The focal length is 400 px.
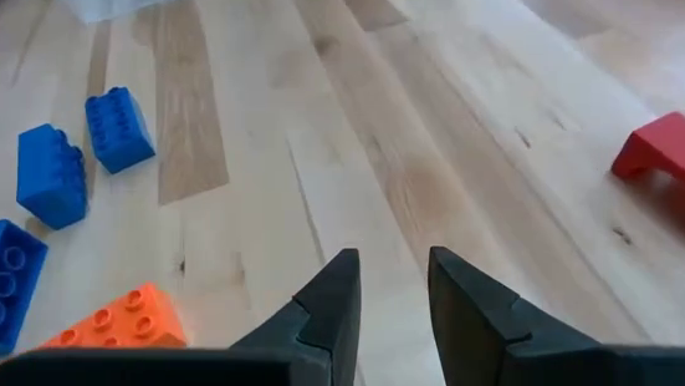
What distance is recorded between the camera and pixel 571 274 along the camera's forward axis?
7.52 inches

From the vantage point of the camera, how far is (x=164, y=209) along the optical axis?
0.254 m

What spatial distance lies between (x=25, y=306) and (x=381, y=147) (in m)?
0.222

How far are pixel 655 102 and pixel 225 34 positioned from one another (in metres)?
0.335

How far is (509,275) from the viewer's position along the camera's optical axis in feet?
0.641

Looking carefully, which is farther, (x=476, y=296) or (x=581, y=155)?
(x=581, y=155)

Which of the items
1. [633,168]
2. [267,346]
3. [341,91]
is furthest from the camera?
[341,91]

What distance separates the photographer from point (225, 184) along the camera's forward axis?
0.850 feet

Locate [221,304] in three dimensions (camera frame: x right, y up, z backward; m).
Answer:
(-0.062, -0.058, -0.210)

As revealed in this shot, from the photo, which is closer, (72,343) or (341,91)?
(72,343)

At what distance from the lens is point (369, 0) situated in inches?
14.49

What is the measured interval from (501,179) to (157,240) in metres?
0.204

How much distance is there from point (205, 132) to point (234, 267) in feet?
0.380

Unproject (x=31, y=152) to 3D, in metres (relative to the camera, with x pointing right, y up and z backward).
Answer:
(-0.194, 0.025, -0.256)

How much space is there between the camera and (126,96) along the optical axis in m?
0.295

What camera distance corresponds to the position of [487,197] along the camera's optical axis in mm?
224

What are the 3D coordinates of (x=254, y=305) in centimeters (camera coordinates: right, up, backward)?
(-4.5, -5.7, -20.7)

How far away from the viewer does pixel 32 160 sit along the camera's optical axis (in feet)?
0.825

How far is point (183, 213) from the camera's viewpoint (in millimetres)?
251

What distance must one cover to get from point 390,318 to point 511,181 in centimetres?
10.5

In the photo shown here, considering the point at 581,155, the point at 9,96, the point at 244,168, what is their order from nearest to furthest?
the point at 581,155 → the point at 244,168 → the point at 9,96

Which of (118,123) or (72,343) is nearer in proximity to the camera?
(72,343)

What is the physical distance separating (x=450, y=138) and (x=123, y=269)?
8.22 inches
